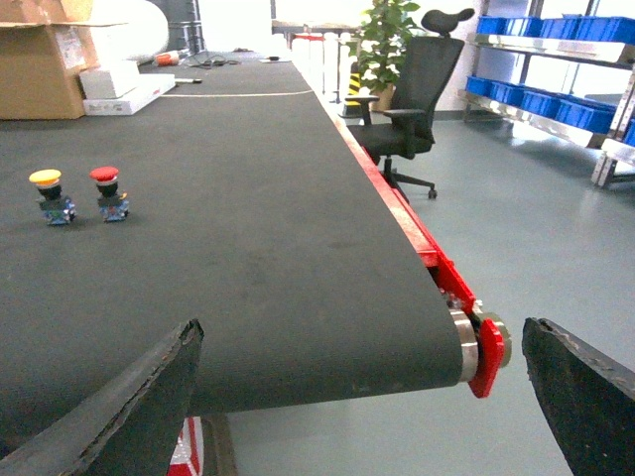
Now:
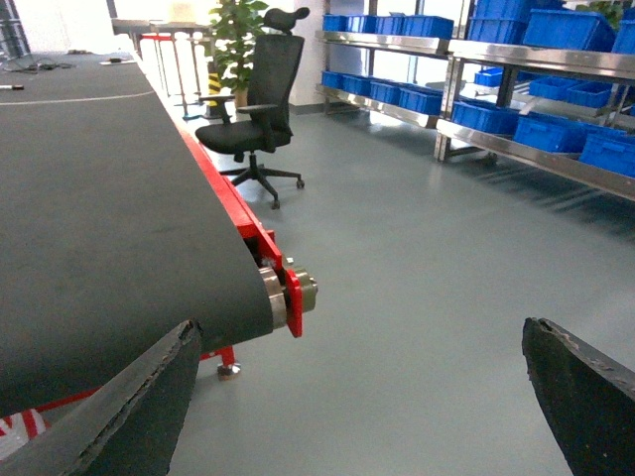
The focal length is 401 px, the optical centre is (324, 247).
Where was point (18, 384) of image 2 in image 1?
[209, 394]
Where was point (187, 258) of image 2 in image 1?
[367, 282]
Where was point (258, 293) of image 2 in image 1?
[450, 339]
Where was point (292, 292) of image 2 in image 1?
[489, 345]
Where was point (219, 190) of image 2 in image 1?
[392, 206]
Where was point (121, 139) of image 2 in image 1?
[287, 138]
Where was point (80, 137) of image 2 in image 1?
[250, 132]
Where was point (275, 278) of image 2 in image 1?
[467, 323]
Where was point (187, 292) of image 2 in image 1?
[372, 324]
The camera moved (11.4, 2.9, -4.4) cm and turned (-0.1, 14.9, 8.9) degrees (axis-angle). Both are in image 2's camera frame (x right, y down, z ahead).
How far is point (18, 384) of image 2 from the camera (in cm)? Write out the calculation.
Same point in image 1: (209, 394)
Lens distortion: small
Corrected for the turn = (209, 394) rotated by (0.1, -14.9, -8.9) degrees = (113, 436)
Parallax in x = 113 - 18 = 95 px
Pixels from centre = 113 - 324 = -211 px
Depth = (focal length * move right - pixels from centre * move ahead) / parallax = (401 * 11.4 - (-211) * (-4.4)) / 95 = (4571.4 - 928.4) / 95 = 3643 / 95 = 38.3 cm
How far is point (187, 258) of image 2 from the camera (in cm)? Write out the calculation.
Same point in image 1: (367, 282)
Lens distortion: small
Corrected for the turn = (367, 282) rotated by (0.1, -14.9, -8.9) degrees = (267, 282)
Parallax in x = 267 - 187 = 80 px
Pixels from centre = 267 - 324 = -57 px
Depth = (focal length * move right - pixels from centre * move ahead) / parallax = (401 * 11.4 - (-57) * (-4.4)) / 80 = (4571.4 - 250.8) / 80 = 4320.6 / 80 = 54.0 cm
